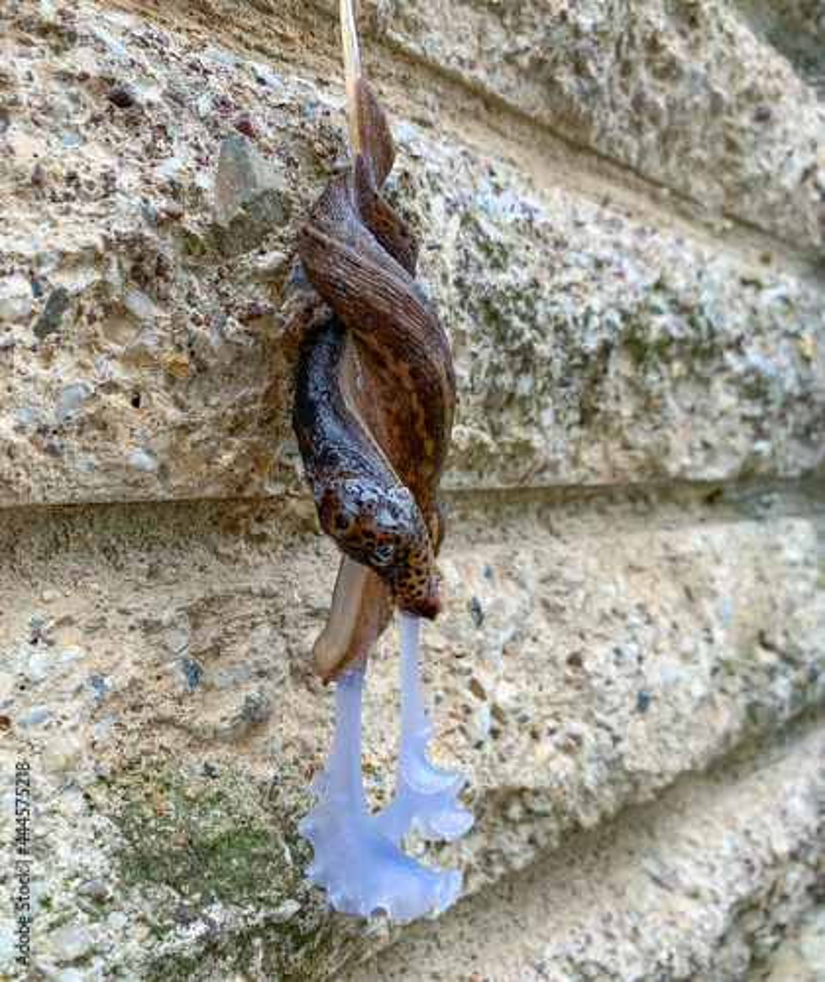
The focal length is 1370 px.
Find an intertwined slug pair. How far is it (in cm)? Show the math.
Position in the image: (372, 401)
Opposite edges: (360, 83), (366, 654)
Size in pixels = sqrt((366 - 360)^2 + (654 - 83)^2) = 571 px
True size: about 12.4 cm
Depth = focal length * true size / size in pixels = 1370 * 12.4 / 571 = 29.8 cm
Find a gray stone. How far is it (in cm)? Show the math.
Position in the image: (244, 197)
Opposite edges: (244, 136), (244, 252)
Size in pixels = 252 - 136 = 116 px
True size: about 2.6 cm
Depth = focal length * true size / size in pixels = 1370 * 2.6 / 116 = 30.7 cm
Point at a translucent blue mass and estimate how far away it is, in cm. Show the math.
Position in the image: (413, 804)
Opposite edges: (378, 914), (401, 615)
Size in pixels = sqrt((401 - 378)^2 + (914 - 615)^2) = 300 px
True size: about 6.5 cm
Depth = focal length * true size / size in pixels = 1370 * 6.5 / 300 = 29.7 cm
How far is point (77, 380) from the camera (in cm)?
28.9
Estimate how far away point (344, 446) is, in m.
0.288
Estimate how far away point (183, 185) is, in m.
0.302
